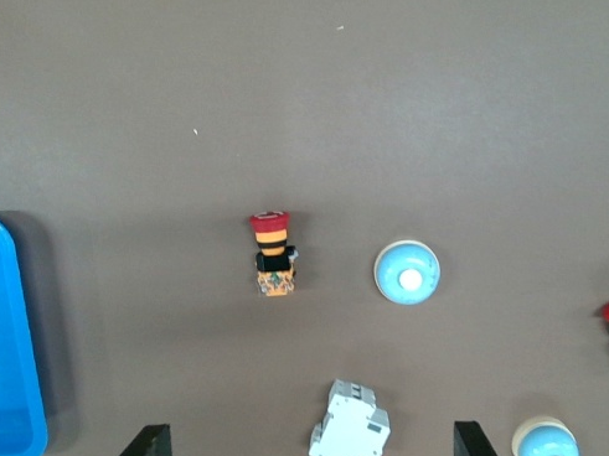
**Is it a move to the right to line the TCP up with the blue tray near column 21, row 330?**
No.

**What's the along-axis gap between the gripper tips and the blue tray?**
29.9 centimeters.

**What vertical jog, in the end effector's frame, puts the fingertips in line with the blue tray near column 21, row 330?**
Down by 4.6 centimeters.

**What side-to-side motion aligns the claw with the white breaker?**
Right by 2.0 centimeters.

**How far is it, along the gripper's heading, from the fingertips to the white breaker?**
29.7 centimeters.

